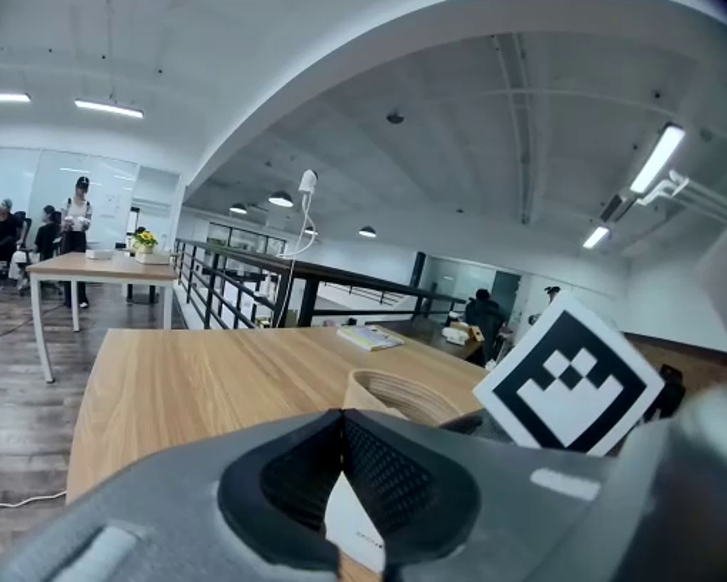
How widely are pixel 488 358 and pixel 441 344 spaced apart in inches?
41.76

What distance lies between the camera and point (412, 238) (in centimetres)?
548.4

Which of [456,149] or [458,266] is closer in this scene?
[456,149]

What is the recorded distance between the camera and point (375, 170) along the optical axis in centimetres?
430.1

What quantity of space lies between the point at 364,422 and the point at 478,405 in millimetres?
593

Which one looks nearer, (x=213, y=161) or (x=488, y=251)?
(x=213, y=161)

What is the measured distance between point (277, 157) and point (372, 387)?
529.8cm

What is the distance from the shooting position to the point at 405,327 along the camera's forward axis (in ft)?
4.72

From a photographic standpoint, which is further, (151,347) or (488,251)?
(488,251)

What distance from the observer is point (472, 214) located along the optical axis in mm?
4952

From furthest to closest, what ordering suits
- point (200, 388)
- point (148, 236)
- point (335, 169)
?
point (335, 169), point (148, 236), point (200, 388)

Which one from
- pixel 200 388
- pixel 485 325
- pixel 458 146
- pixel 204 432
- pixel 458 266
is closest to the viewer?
pixel 204 432

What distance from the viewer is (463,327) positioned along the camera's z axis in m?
1.57

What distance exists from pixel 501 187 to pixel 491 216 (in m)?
1.18

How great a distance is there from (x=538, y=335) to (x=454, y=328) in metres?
1.49

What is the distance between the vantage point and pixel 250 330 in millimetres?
658

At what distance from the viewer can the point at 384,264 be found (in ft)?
18.87

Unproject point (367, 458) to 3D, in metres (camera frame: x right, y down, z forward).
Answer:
(0.003, 0.074, 0.080)

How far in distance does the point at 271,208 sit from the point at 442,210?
461.7 cm

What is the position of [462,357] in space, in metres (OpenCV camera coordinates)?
(0.541, 0.351, 1.091)

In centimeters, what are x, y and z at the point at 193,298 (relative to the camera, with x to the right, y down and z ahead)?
(-223.2, 7.2, 234.6)

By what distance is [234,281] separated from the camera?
1.35 m

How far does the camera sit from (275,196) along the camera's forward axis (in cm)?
391.9
